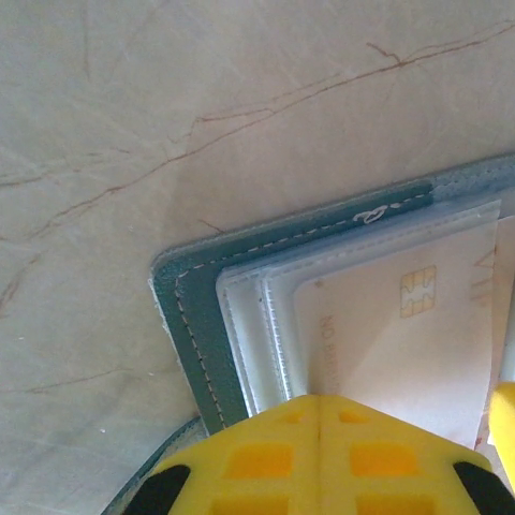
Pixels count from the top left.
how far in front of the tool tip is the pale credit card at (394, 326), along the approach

Roughly 7mm.

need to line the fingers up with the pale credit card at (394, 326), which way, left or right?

right

